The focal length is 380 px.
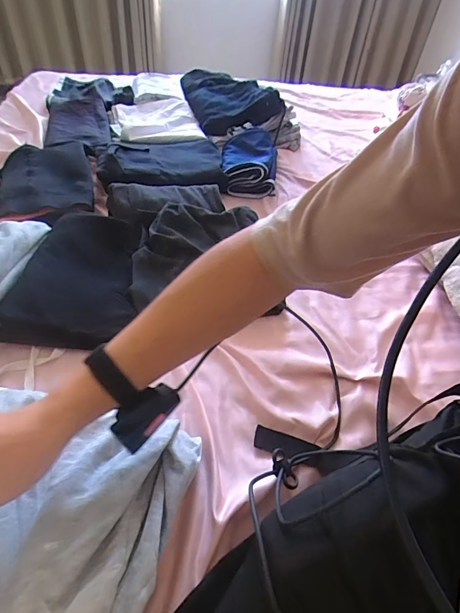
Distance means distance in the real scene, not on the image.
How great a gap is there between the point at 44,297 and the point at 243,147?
0.730m

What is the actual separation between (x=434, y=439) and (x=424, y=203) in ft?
0.760

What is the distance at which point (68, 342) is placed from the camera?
0.557 m

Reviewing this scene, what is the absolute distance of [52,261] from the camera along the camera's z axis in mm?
634

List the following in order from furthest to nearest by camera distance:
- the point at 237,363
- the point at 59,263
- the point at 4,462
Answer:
the point at 59,263 → the point at 237,363 → the point at 4,462

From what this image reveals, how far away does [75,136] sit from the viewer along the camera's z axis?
106.0cm

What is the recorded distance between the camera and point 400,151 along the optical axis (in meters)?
0.268

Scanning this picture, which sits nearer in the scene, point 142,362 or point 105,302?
point 142,362

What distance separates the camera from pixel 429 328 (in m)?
0.674

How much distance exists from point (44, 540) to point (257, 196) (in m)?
0.848

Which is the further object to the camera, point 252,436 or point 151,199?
point 151,199

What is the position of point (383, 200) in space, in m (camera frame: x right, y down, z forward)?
(0.113, -0.078, 0.277)

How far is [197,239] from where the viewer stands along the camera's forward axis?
0.731 meters

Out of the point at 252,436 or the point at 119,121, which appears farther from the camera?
the point at 119,121

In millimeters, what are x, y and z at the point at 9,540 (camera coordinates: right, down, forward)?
(-200, 212, 342)

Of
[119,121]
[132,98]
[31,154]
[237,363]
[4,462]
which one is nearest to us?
[4,462]

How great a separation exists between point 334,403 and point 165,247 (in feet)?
1.290

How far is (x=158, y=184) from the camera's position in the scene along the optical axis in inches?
33.84

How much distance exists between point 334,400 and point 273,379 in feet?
0.313

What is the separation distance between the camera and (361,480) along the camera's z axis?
1.130ft

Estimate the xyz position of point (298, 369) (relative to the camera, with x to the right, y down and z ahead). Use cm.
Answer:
(10.5, 9.6, 57.7)

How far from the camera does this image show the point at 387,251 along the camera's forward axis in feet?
1.026

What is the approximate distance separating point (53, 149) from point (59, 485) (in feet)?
2.911
